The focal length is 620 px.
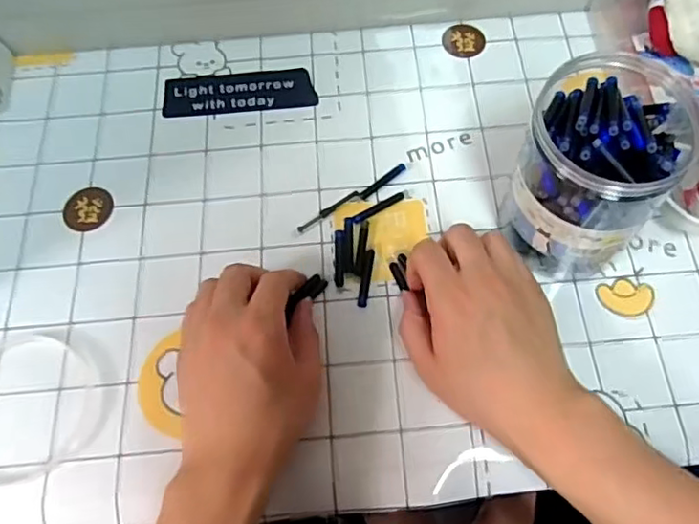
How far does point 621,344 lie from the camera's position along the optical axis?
17.87 inches

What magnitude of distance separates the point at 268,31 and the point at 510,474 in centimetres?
44.2

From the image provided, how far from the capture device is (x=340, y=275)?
48.2cm

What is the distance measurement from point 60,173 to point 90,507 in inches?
10.63

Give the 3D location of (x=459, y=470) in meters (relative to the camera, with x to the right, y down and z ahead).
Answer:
(0.075, 0.141, 0.432)

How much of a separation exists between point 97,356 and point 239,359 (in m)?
0.152

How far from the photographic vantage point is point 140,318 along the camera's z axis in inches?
19.06

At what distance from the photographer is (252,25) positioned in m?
0.585

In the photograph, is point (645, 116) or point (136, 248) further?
point (136, 248)

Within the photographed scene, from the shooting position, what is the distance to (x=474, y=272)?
411mm

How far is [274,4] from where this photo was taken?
1.882 ft

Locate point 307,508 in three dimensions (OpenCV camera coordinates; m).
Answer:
(-0.027, 0.160, 0.424)

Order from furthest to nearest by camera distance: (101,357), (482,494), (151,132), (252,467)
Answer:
(151,132) > (101,357) > (482,494) > (252,467)

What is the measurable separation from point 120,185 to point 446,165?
0.277m

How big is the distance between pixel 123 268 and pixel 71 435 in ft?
0.414

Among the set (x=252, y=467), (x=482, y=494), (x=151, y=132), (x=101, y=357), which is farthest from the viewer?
(x=151, y=132)

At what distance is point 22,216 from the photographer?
0.525 m

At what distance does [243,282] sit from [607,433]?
24.9 cm

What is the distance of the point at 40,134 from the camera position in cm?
55.9

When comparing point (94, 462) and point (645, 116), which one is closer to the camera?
point (645, 116)

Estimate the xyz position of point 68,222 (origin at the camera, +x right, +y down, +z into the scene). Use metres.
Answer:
(-0.231, -0.034, 0.519)

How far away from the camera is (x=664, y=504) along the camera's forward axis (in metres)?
0.347

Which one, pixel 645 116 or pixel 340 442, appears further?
pixel 340 442
